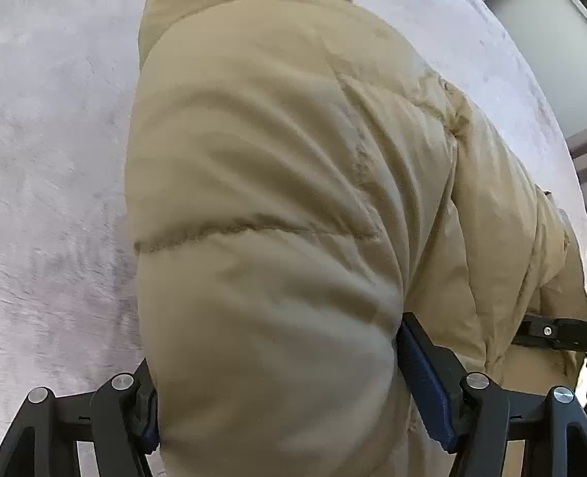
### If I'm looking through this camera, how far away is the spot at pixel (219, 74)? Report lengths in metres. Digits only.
0.079

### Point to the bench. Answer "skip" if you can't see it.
skip

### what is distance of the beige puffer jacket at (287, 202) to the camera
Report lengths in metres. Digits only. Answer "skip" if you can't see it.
0.077

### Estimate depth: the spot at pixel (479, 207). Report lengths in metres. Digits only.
0.119

